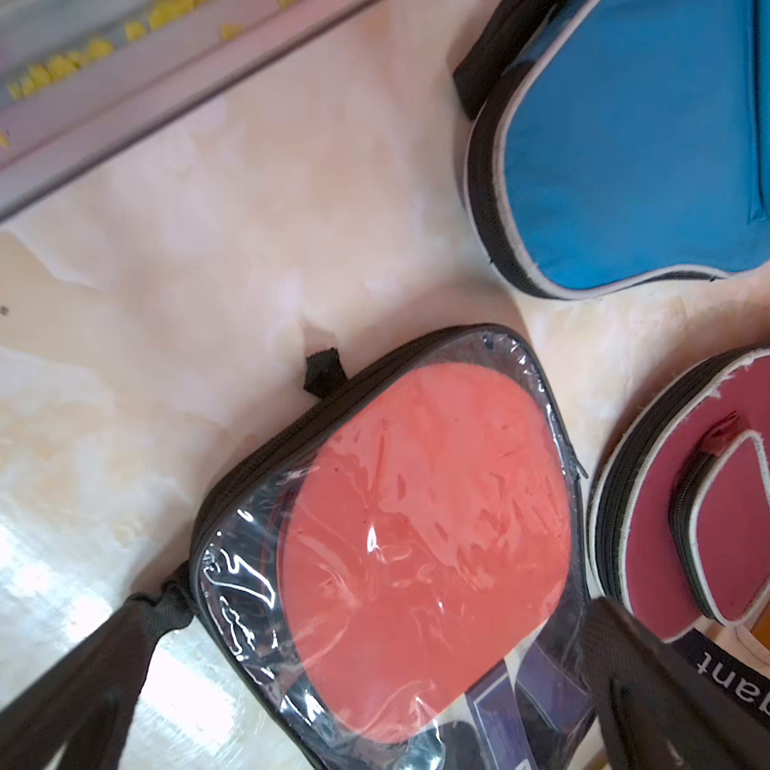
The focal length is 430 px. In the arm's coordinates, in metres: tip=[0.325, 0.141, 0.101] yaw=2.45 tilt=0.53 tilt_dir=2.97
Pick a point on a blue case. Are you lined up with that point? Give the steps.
Blue case: pixel (660, 119)
Going straight down, the gripper lands at: (276, 492)
Offset right in the image ~ 0.174 m
Offset up in the image ~ 0.133 m
Image right, in the arm's axes = (cos(yaw), sin(yaw)) = (cos(2.45), sin(2.45)) = (-0.770, 0.638)
Image up, in the arm's axes = (-sin(yaw), cos(yaw)) = (-0.638, -0.770)
Move = offset right * image right + offset up * image up = 0.174 * (-0.770, 0.638) + 0.133 * (-0.638, -0.770) = (-0.219, 0.009) m
Target = tip + move = (0.325, 0.141) + (-0.219, 0.009) = (0.106, 0.150) m
Length of the move = sqrt((-0.219)**2 + 0.009**2) = 0.219 m
Lined up (within 0.02 m)? 0.219 >= 0.02, so no
